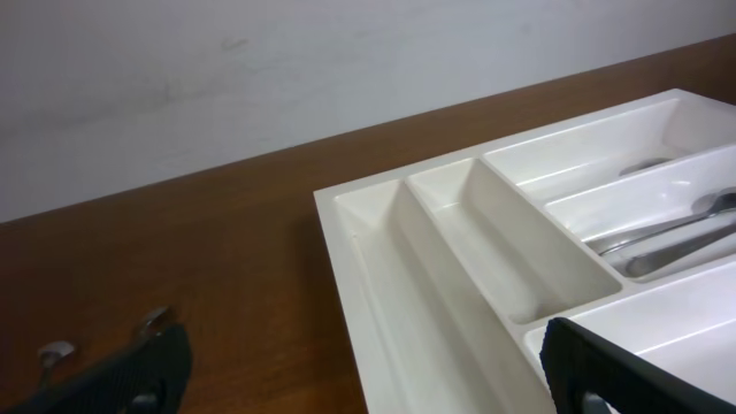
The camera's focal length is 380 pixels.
1. Is the metal spoon at [610, 243] positioned to the left or right of the gripper in this frame?
Right
2. Ignoring left-right and up-down, how far ahead of the fingers along the tool axis is the metal spoon at [610, 243]?
201 mm
